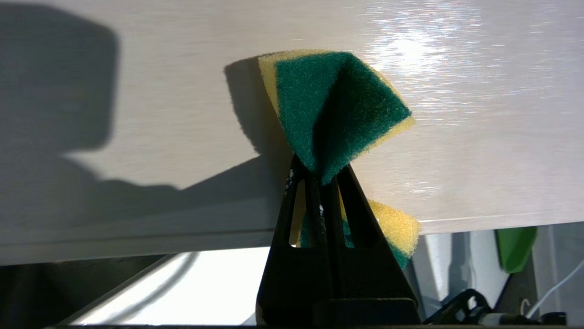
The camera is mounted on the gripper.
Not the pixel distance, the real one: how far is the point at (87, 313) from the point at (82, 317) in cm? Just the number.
0.3

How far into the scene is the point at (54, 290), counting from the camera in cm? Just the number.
17.8

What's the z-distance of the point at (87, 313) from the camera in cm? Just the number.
18.6

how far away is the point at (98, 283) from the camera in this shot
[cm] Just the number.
19.3

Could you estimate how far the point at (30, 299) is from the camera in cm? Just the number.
17.3

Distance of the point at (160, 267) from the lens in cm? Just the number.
21.0

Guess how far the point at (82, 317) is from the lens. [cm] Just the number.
18.3

